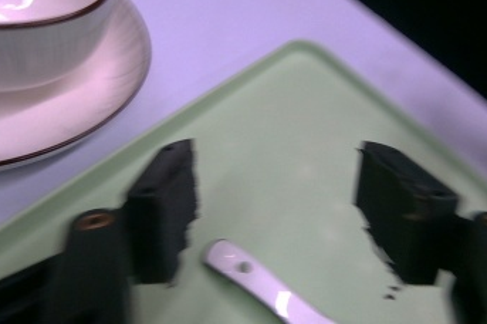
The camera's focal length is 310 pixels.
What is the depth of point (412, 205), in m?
0.073
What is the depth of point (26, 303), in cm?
6.2
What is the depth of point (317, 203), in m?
0.212
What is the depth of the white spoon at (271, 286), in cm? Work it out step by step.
True size ≈ 1.4 cm
Opposite edges: (261, 301), (278, 278)
Apparent size = √((278 - 261)² + (301 - 278)²) = 29 px
Distance from the camera = focal length × true size / apparent size = 310 × 1.4 / 29 = 15.0 cm
